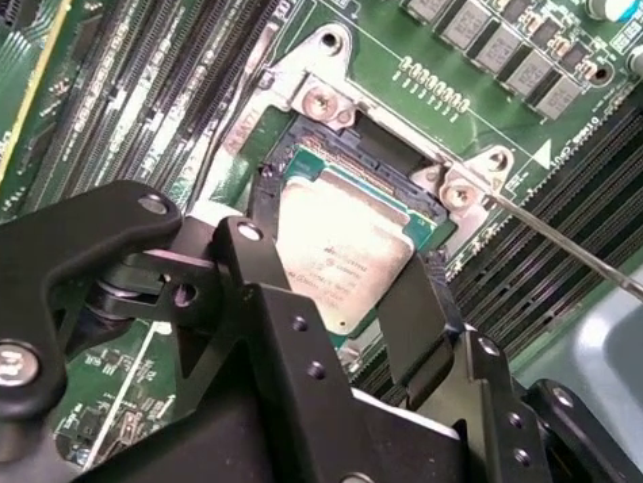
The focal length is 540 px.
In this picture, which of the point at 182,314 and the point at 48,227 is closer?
the point at 48,227

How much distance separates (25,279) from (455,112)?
4.35 inches

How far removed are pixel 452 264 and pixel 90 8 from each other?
119mm

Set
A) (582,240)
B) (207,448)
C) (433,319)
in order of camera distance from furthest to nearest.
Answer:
(582,240) > (433,319) > (207,448)

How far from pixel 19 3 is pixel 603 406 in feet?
0.615

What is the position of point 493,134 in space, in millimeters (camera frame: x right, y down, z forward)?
(46, -29, 147)

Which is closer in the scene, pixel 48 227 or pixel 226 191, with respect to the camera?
pixel 48 227

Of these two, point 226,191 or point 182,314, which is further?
point 226,191

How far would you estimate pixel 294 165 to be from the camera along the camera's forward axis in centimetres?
14.0

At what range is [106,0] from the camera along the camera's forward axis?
0.391 ft

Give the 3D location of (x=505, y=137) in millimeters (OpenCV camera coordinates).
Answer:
(50, -28, 147)

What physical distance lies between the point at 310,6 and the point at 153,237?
0.068 meters

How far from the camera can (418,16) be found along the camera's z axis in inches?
5.00

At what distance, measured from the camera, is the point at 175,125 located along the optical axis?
0.141 meters

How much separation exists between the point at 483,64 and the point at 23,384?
0.119m

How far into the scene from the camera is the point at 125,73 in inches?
5.24

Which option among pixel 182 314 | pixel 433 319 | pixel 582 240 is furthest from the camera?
pixel 582 240

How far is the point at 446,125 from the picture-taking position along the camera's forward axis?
0.145m

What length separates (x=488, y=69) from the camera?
5.26 inches

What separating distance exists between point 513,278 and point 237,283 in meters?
0.103

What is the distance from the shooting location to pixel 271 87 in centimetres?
13.6

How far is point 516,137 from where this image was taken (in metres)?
0.147

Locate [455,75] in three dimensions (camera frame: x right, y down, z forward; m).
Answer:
(0.034, -0.042, 0.138)
